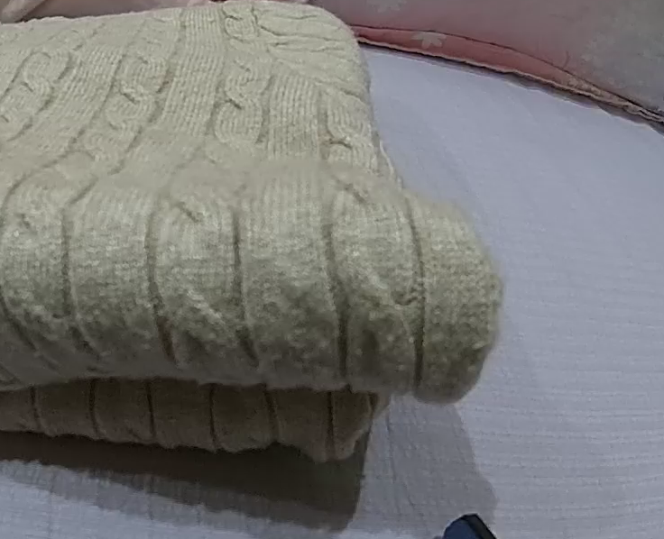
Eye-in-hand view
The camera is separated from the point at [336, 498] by 0.110 metres.
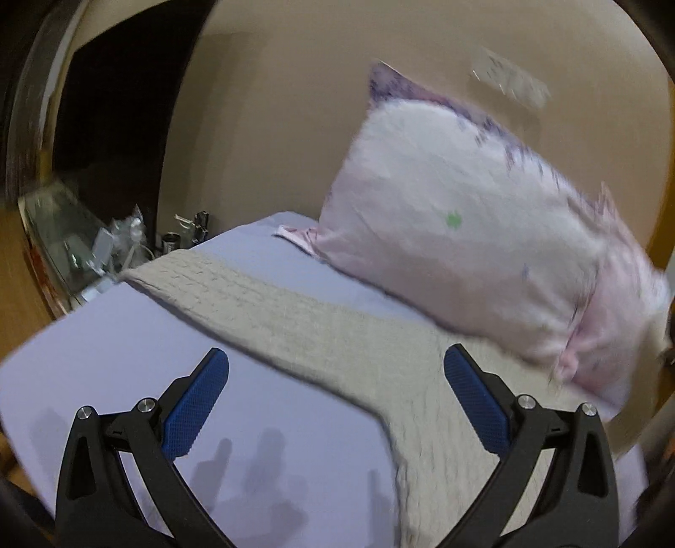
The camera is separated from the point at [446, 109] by 0.353 metres.
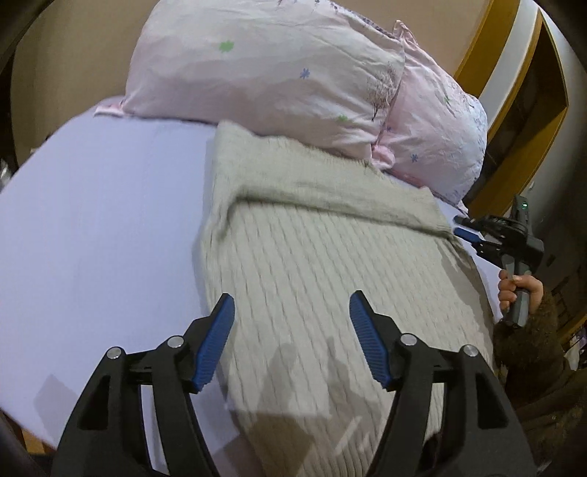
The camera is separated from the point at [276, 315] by 0.148 metres.
